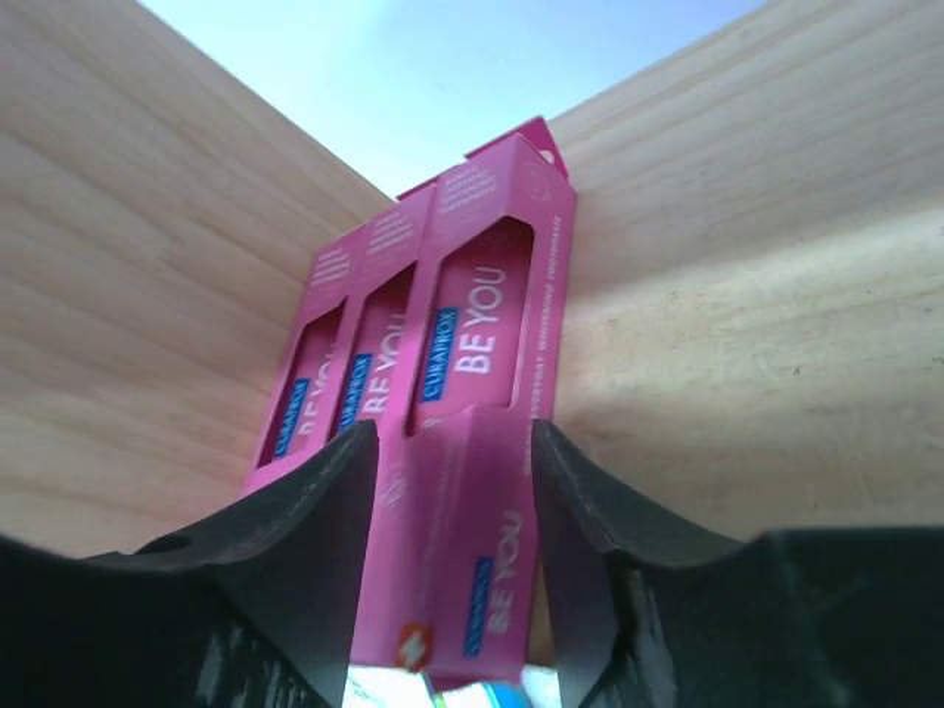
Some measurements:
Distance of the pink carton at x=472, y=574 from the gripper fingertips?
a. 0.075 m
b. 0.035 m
b. 0.035 m
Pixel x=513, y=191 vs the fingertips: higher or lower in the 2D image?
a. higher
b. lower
a. higher
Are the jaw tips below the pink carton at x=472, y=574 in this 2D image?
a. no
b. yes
a. no
